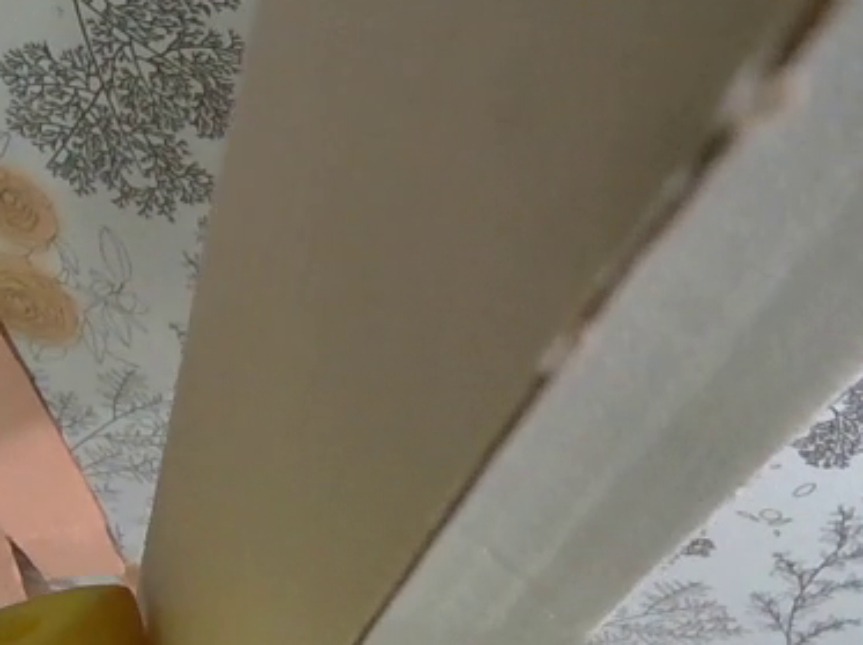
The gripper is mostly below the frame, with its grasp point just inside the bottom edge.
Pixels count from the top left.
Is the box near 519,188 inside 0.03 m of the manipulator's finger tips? No
